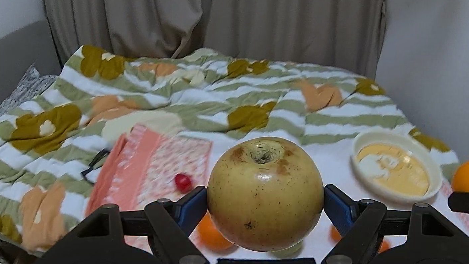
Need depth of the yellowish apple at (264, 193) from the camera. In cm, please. About 11.8 cm.
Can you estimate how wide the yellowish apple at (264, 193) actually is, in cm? About 6.3 cm.
